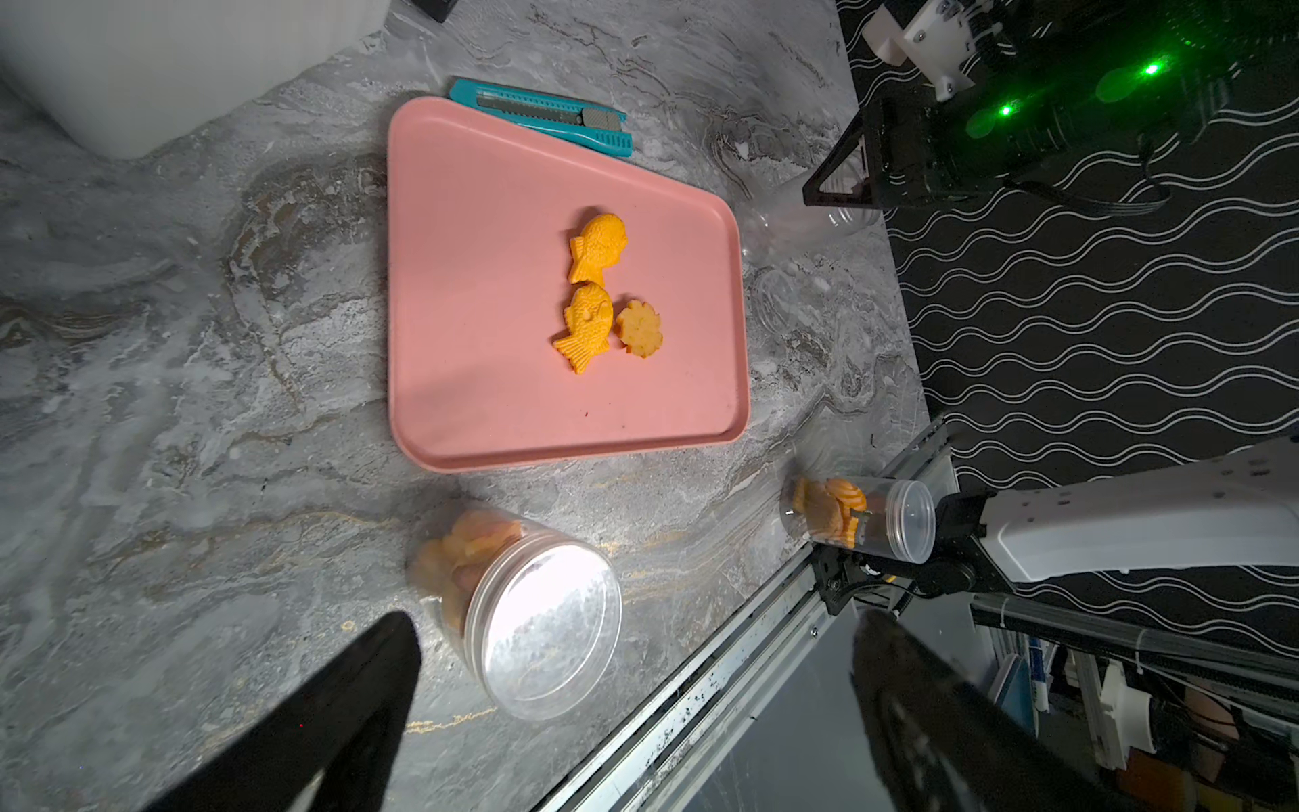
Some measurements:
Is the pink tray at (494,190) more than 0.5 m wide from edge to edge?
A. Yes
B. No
B.
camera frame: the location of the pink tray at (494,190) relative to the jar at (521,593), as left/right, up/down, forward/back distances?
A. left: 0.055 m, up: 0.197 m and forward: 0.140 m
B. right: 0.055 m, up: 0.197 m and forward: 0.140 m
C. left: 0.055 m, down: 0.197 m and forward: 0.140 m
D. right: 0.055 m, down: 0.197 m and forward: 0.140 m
A.
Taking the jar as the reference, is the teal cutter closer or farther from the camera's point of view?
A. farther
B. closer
A.
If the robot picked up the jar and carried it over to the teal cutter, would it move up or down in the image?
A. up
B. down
A.
